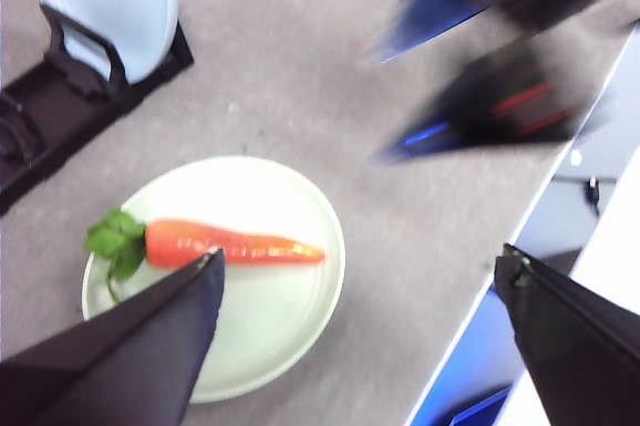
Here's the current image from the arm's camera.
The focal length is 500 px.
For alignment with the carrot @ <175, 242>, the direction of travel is left.
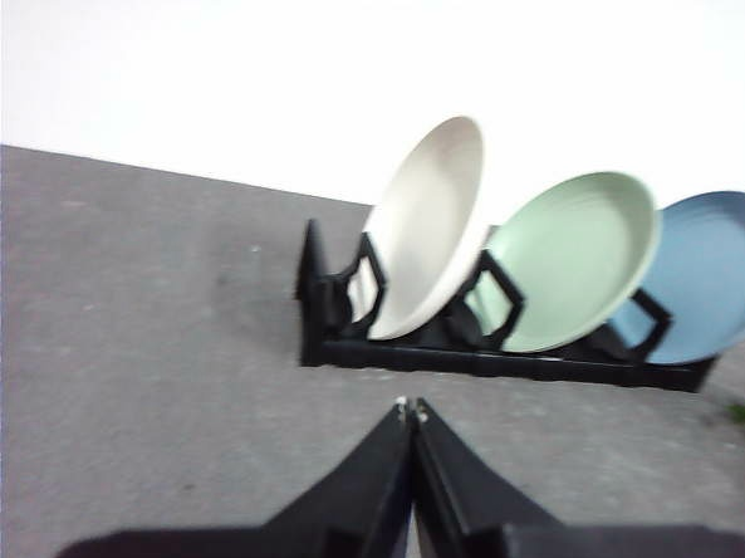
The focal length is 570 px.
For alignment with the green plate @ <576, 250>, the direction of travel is right.
